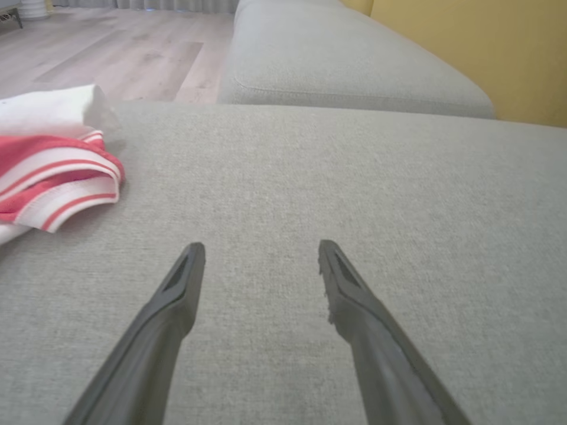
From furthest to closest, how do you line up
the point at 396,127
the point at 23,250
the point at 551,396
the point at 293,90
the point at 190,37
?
the point at 190,37, the point at 293,90, the point at 396,127, the point at 23,250, the point at 551,396

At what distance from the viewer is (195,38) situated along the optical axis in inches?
84.14

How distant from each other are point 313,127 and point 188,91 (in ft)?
4.076

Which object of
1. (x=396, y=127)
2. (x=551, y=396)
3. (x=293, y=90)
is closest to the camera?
(x=551, y=396)

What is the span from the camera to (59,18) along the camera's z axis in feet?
7.901

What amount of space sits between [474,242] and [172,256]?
19.7 centimetres

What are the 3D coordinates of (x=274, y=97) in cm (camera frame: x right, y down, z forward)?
(-1.6, -20.5, 52.5)

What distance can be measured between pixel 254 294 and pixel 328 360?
0.164 feet

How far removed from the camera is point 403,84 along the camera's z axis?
567 millimetres

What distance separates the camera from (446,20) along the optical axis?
32.79 inches

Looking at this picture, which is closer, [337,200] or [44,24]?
[337,200]

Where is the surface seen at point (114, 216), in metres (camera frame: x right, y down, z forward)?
(-0.114, 0.003, 0.187)

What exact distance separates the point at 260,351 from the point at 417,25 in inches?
46.04

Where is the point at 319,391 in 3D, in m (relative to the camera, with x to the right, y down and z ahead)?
(0.016, 0.081, 0.127)

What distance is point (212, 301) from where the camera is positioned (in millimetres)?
150

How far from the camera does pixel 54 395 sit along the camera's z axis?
4.41 inches

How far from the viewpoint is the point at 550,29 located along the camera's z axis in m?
0.543

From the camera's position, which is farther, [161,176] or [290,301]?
[161,176]

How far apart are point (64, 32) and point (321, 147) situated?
106.92 inches

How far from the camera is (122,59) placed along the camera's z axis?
5.356 feet

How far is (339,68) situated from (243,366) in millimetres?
577

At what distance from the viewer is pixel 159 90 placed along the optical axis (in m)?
1.334

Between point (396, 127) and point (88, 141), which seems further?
point (396, 127)
